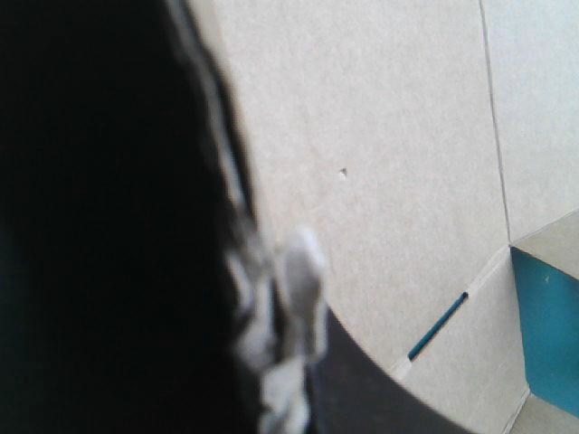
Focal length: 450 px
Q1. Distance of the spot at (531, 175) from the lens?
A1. around 296 mm

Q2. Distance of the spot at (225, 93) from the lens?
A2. around 132 mm

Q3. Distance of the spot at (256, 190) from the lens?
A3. around 140 mm

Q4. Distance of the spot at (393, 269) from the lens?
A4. around 195 mm

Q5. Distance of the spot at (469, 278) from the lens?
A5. around 246 mm

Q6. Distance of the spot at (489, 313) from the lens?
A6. around 265 mm

